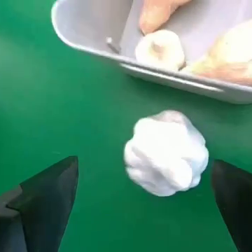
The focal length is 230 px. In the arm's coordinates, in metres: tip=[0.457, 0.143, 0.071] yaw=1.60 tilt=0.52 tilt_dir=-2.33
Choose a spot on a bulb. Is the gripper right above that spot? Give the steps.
Bulb: at (167, 153)
Where the gripper would land: (161, 159)
Error right in the picture ~ 0.003 m
Error up in the picture ~ 0.003 m
Picture right, in the arm's axes = (cos(yaw), sin(yaw)) = (cos(1.60), sin(1.60)) = (-0.029, 1.000)
Picture up, in the arm's axes = (-sin(yaw), cos(yaw)) = (-1.000, -0.029)
Move = error right * picture right + error up * picture up = 0.003 * (-0.029, 1.000) + 0.003 * (-1.000, -0.029) = (-0.003, 0.003) m
Goal = tip + move = (0.457, 0.143) + (-0.003, 0.003) = (0.454, 0.146) m
Distance to move = sqrt((-0.003)**2 + 0.003**2) = 0.004 m
Lined up (within 0.02 m)? 0.004 < 0.02, so yes
